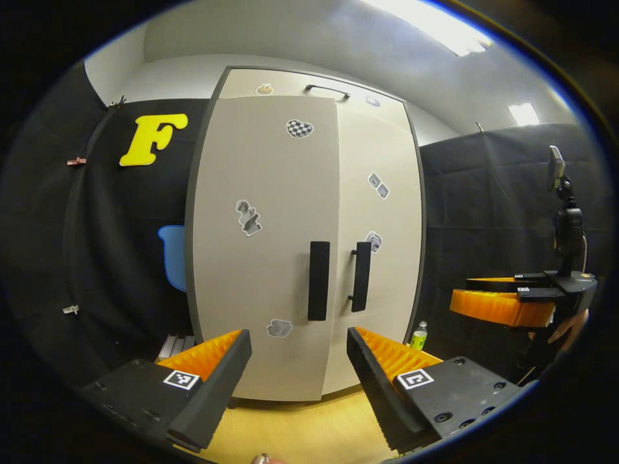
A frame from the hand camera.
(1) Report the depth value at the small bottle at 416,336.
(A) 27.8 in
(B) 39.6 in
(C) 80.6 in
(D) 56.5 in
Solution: (A) 27.8 in
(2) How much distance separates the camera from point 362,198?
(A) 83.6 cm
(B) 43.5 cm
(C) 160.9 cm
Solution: (B) 43.5 cm
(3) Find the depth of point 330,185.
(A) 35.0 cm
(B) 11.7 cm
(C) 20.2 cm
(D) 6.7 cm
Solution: (A) 35.0 cm
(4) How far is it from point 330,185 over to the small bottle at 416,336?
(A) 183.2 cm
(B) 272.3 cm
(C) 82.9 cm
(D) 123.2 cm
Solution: (C) 82.9 cm
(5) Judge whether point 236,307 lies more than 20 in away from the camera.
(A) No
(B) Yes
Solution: (A) No
